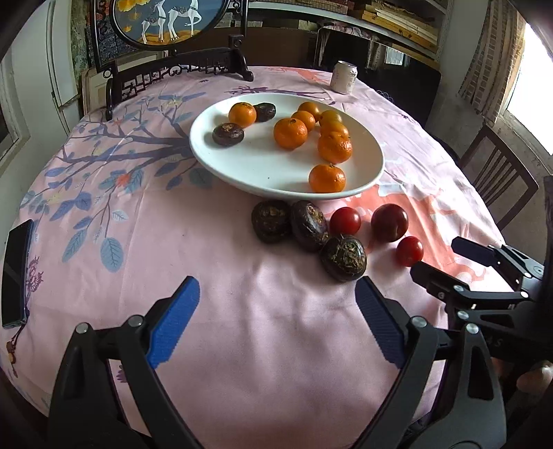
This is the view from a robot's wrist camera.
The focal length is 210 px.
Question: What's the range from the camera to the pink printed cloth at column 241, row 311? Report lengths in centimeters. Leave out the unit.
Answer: 14.9

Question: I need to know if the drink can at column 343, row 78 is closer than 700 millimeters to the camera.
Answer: yes

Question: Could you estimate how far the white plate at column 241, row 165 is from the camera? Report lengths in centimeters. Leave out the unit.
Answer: 23.9

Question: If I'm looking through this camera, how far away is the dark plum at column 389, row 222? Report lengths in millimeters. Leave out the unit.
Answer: 183

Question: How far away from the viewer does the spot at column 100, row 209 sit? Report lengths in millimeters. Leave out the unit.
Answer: 187

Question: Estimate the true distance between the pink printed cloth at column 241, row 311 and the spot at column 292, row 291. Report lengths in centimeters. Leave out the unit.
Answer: 4.3

